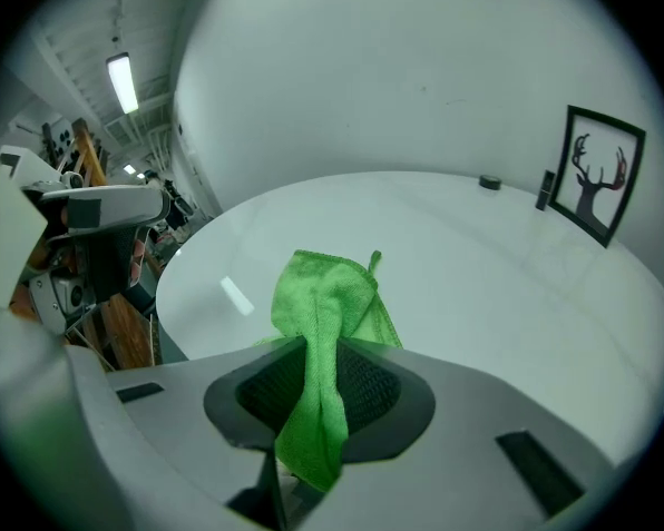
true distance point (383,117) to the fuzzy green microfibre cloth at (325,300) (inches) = 20.3
